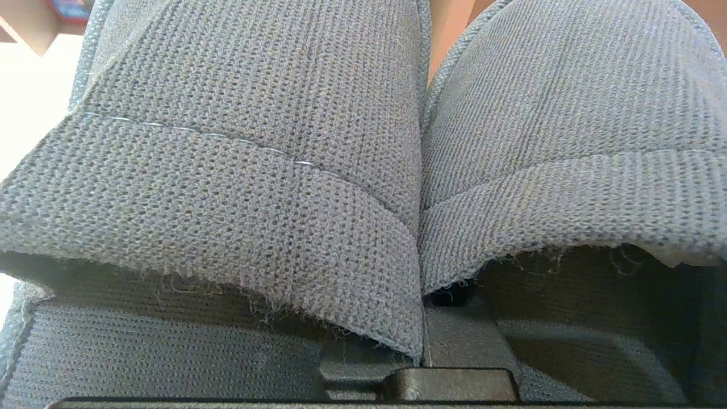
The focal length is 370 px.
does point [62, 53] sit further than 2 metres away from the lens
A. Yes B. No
B

